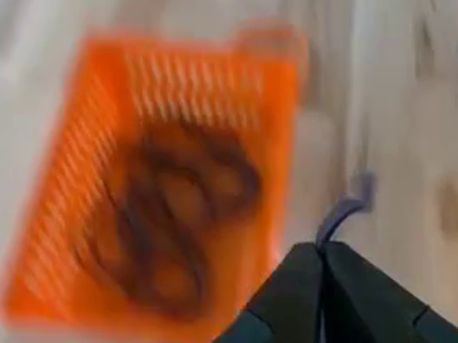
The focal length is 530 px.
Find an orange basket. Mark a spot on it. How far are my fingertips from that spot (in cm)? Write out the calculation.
Where the fingertips would meet: pixel (324, 269), depth ≈ 11.0 cm
Orange basket: pixel (151, 81), depth ≈ 29.5 cm
Forward = object depth − fingertip depth = 29.5 − 11.0 = 18.5 cm
Right of the fingertips ≈ -8.0 cm
Down from the fingertips ≈ -7.3 cm
Distance = √(forward² + right² + down²) = √(18.5² + (-8.0)² + (-7.3)²) = 21.4 cm
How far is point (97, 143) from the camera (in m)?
0.28
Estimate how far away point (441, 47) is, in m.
0.36
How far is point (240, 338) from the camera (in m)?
0.07
